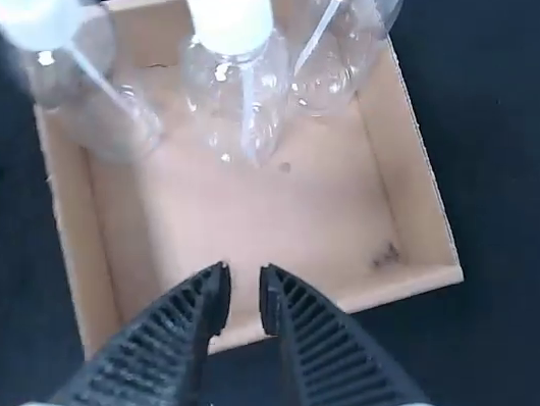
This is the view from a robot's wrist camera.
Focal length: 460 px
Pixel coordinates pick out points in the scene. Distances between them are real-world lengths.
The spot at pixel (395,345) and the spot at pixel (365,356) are 15 cm apart.
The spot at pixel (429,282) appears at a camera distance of 20 cm.
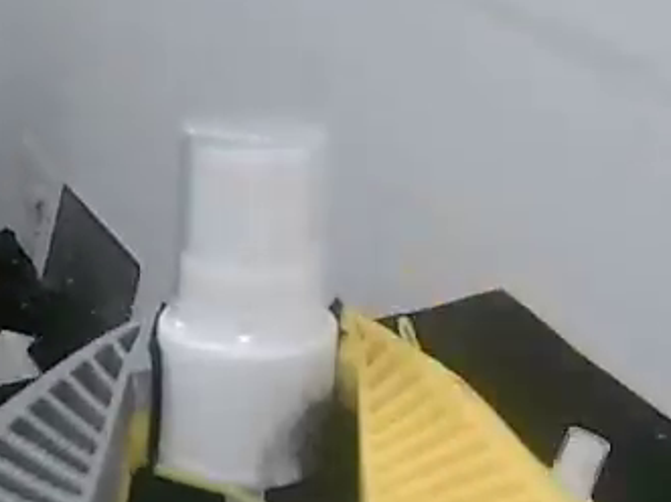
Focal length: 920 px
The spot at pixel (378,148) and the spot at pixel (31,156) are 105 cm apart.
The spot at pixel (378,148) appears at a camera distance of 101 cm.
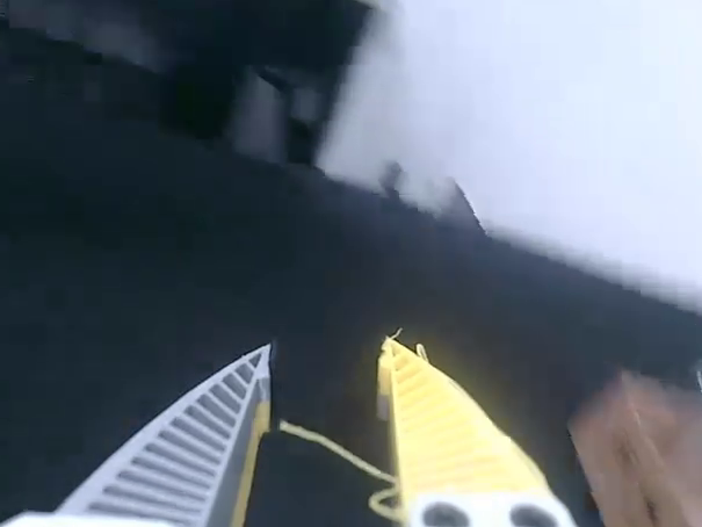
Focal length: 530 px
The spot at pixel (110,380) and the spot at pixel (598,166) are 110 cm apart.
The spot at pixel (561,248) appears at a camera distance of 116 cm.
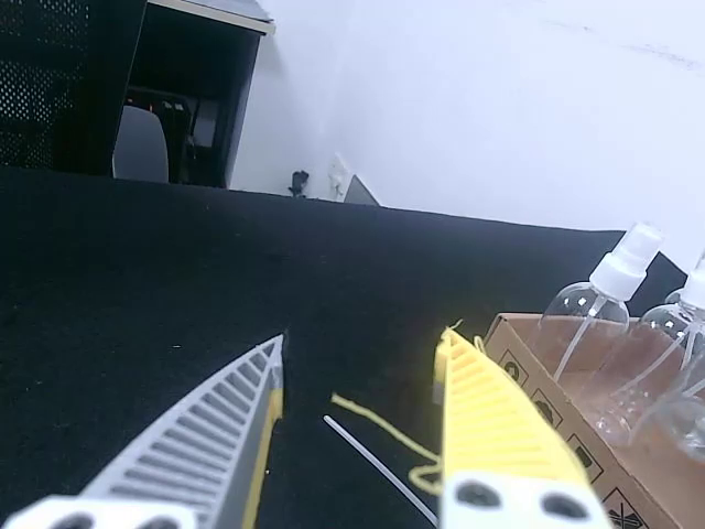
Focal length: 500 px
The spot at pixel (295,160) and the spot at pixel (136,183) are 168 cm apart.
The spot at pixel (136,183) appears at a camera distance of 45 cm.
